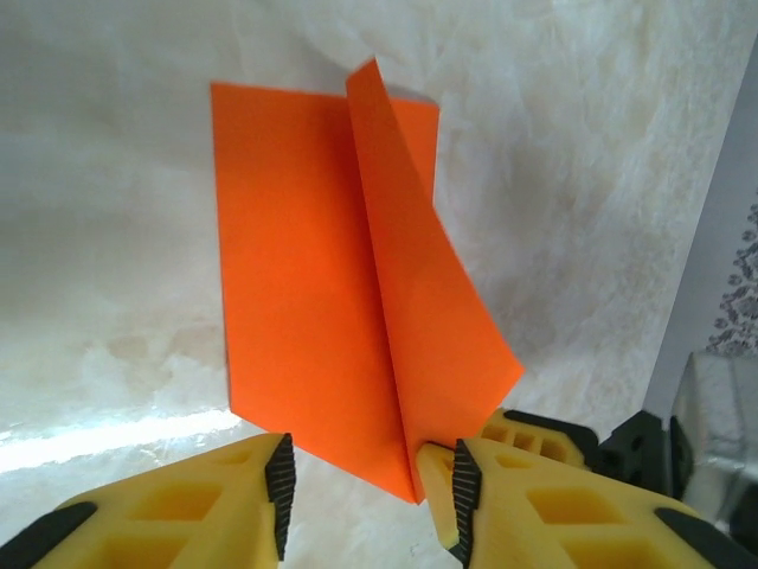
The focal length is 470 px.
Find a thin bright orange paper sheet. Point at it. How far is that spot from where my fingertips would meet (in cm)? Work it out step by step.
Where the fingertips would meet: at (375, 458), depth ~ 9.4 cm
Thin bright orange paper sheet: at (370, 352), depth ~ 19.7 cm
Ahead = object depth - fingertip depth = 19.7 - 9.4 = 10.3 cm
Right of the fingertips ~ -0.1 cm
Down from the fingertips ~ -0.7 cm
Distance = sqrt(ahead**2 + right**2 + down**2) = sqrt(10.3**2 + (-0.1)**2 + (-0.7)**2) = 10.3 cm
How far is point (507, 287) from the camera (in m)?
0.268
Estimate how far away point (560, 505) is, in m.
0.072
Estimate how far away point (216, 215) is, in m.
0.135
